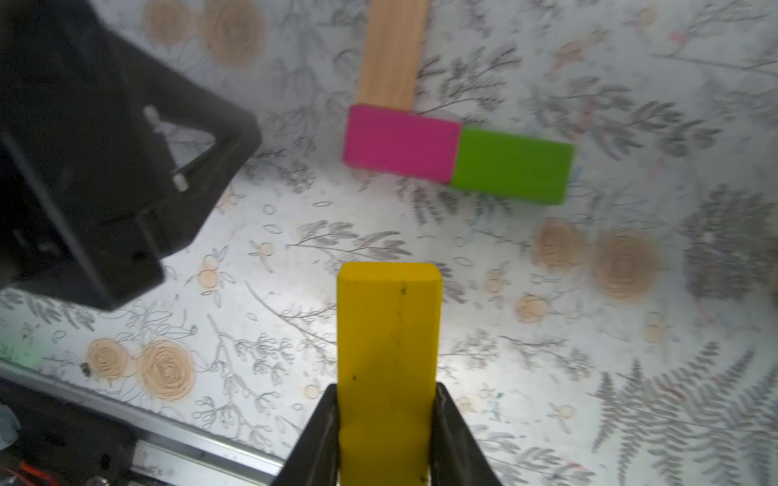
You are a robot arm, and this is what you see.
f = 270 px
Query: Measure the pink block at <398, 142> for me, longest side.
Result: It comes to about 6cm.
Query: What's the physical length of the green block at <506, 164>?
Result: It's 6cm long.
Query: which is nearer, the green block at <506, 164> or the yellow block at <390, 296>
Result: The yellow block is nearer.
